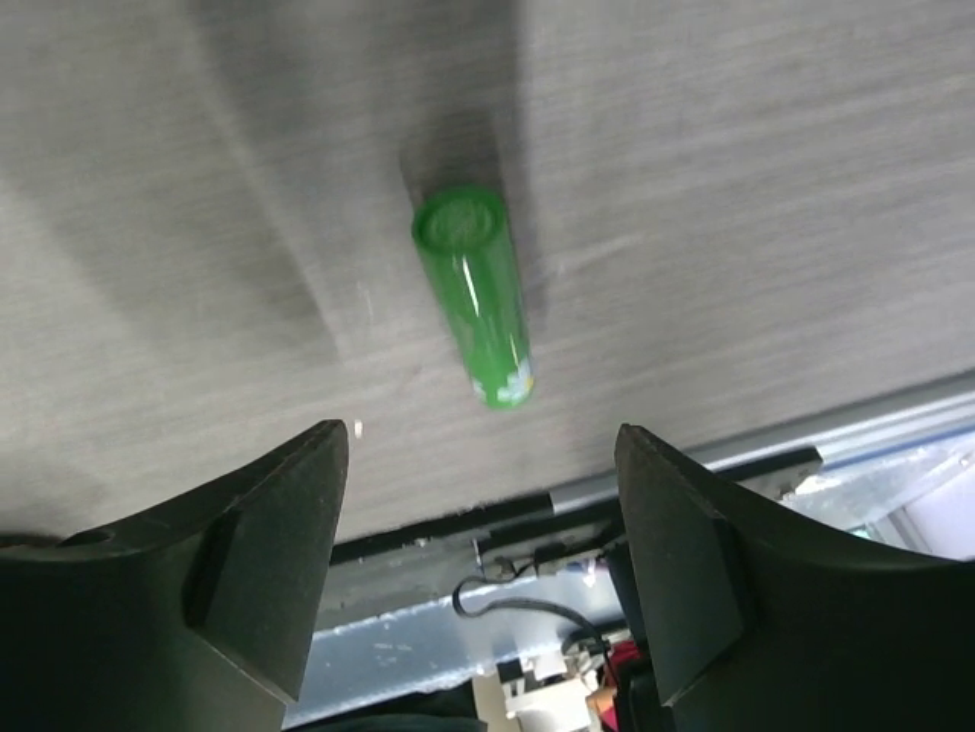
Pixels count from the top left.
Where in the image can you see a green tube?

476,298

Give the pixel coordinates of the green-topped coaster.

Not in view

